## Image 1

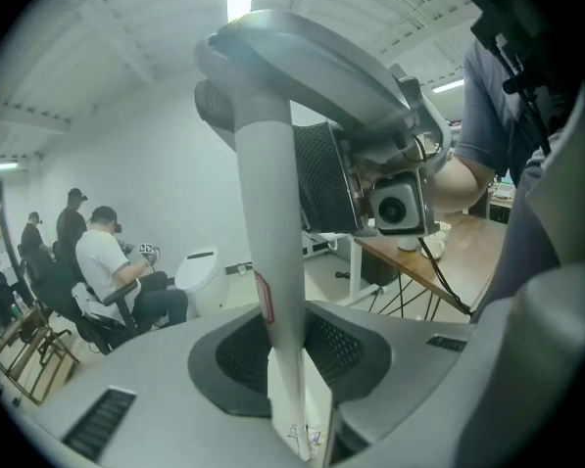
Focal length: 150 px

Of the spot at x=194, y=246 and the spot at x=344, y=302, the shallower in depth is the spot at x=344, y=302.
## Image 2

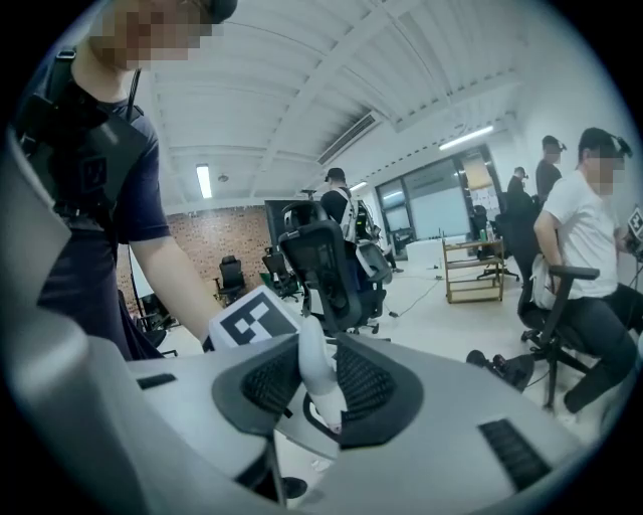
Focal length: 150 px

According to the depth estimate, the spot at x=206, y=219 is 10.4 feet from the camera.
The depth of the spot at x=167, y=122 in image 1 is 3.6 feet.
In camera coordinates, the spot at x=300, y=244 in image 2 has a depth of 3.0 feet.
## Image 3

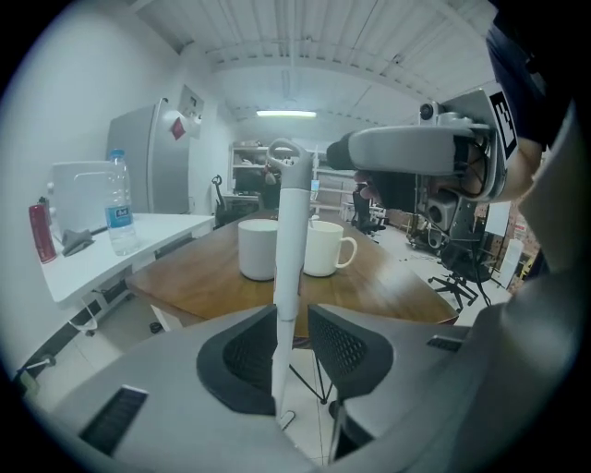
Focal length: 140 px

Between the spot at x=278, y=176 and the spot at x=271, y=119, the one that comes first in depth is the spot at x=278, y=176.
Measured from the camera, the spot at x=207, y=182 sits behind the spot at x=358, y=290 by 5.8 feet.
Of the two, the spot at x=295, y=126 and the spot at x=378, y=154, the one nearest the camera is the spot at x=378, y=154.
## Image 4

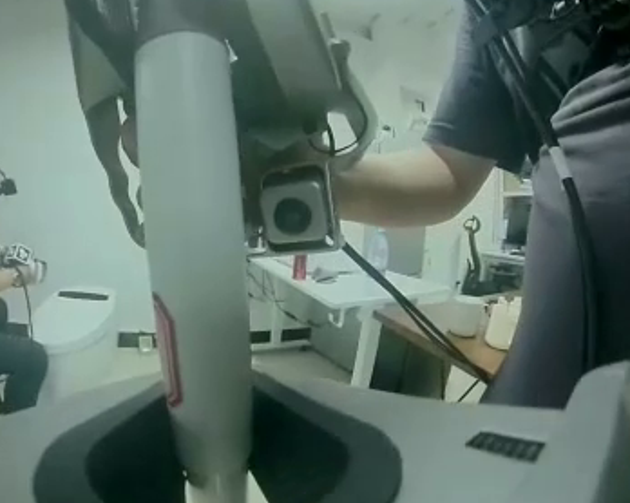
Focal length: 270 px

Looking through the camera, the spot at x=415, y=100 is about 7.7 feet away.
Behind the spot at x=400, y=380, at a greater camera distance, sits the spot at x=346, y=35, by 2.8 feet.
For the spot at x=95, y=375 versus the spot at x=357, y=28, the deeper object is the spot at x=357, y=28.
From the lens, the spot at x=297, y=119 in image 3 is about 10.1 feet away.
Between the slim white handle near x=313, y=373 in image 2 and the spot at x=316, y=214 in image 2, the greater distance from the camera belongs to the spot at x=316, y=214 in image 2.
